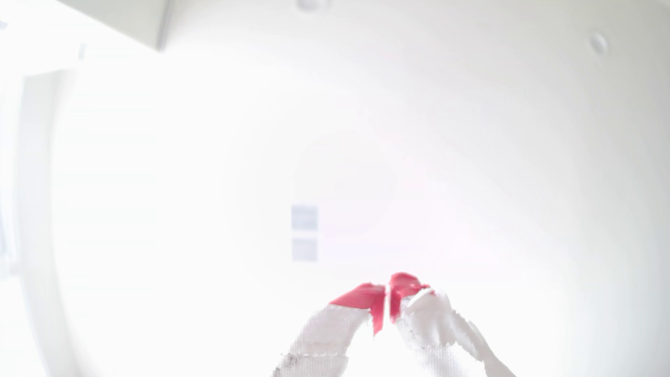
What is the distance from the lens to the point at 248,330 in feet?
2.356
